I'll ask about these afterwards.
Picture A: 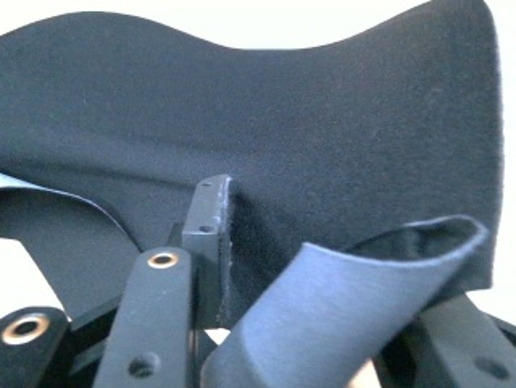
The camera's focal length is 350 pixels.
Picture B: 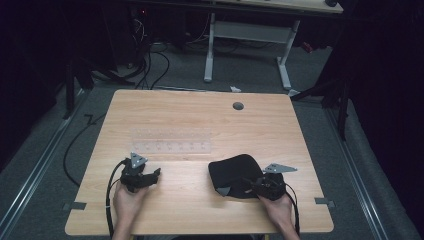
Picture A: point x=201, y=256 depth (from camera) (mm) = 76
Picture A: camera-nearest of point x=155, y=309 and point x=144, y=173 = point x=155, y=309
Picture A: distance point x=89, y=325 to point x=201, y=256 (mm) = 26
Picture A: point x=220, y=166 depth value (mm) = 145
